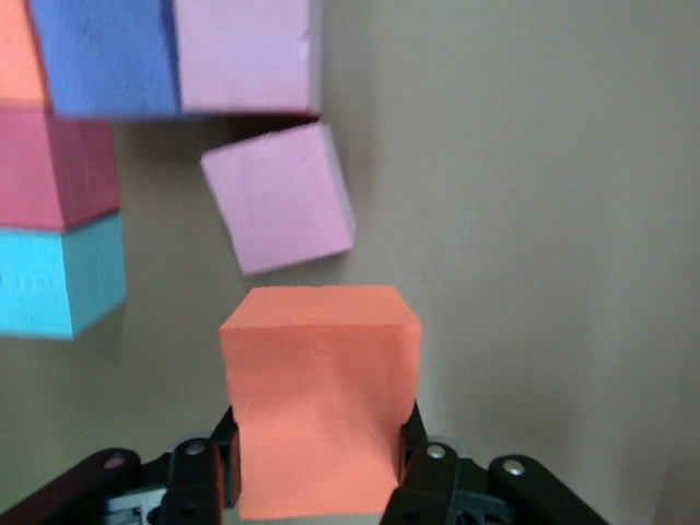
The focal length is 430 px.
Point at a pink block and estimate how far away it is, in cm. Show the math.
Position in the image: (276, 183)
Endpoints: (262, 136), (298, 262)
Span in the image = sqrt((298 - 262)^2 + (262 - 136)^2) = 131 px
Actual span ≈ 6.3 cm
Distance = focal length * actual span / span in the image = 430 * 6.3 / 131 = 20.7 cm
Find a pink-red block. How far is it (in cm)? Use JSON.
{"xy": [59, 185], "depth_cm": 21.2}
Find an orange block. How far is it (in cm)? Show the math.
Position in the image: (322, 360)
Endpoints: (232, 404), (415, 395)
Span in the image = sqrt((415 - 232)^2 + (404 - 395)^2) = 183 px
Actual span ≈ 5.4 cm
Distance = focal length * actual span / span in the image = 430 * 5.4 / 183 = 12.7 cm
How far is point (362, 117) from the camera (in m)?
0.250
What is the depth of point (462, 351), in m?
0.295
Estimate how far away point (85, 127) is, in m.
0.231
